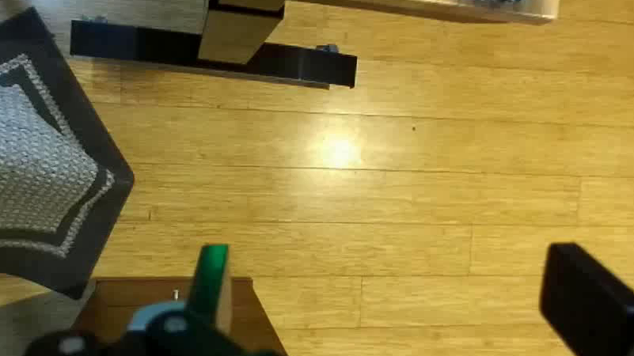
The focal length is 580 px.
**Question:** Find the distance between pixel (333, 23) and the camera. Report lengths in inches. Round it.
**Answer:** Looks like 56 in.

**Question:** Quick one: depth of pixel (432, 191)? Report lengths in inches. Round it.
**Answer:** Roughly 60 in.

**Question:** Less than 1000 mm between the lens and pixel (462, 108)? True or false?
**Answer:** False.

